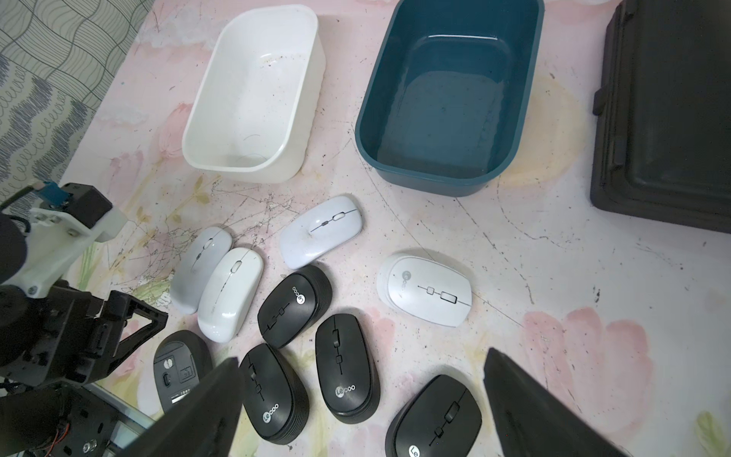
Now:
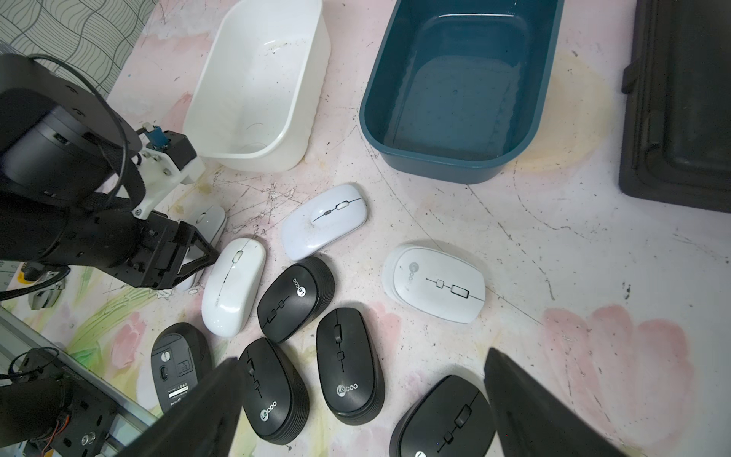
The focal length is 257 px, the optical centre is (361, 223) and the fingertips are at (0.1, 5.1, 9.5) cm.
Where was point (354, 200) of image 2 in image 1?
[349, 211]
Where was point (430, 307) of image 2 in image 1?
[421, 312]
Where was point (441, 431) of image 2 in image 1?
[432, 426]
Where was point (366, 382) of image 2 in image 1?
[363, 383]
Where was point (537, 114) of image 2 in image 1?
[517, 133]
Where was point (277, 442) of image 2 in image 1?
[279, 442]
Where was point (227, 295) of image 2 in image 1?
[224, 303]
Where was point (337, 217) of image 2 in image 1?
[334, 227]
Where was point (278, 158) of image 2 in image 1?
[275, 171]
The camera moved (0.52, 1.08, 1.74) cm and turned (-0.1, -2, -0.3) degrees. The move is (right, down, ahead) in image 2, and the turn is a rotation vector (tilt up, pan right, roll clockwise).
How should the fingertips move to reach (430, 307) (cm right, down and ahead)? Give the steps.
Match in image 1: (421, 312)
Lens distortion: small
Corrected for the turn = (421, 312) rotated by (0.1, 2, 0.3) degrees = (430, 313)
Parallax in y = 313 - 307 = 6 px, too small to triangulate
Estimated depth ≈ 23.8 cm
Right of the camera ≈ 6.4 cm
Down from the camera ≈ 7.2 cm
From the fingertips = (right, down, depth) - fingertips = (6.4, 7.2, 23.8) - (0.1, 5.1, 9.5) = (6.3, 2.1, 14.3) cm
Would closing now pinch that exact spot? no
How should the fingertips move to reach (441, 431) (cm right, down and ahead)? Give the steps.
Match in image 1: (432, 426)
Lens distortion: small
Corrected for the turn = (432, 426) rotated by (0.1, 2, 0.3) degrees = (441, 428)
Parallax in y = 428 - 431 = -3 px, too small to triangulate
Estimated depth ≈ 21.4 cm
Right of the camera ≈ 6.7 cm
Down from the camera ≈ 16.2 cm
From the fingertips = (right, down, depth) - fingertips = (6.7, 16.2, 21.4) - (0.1, 5.1, 9.5) = (6.6, 11.1, 11.9) cm
Would closing now pinch that exact spot? no
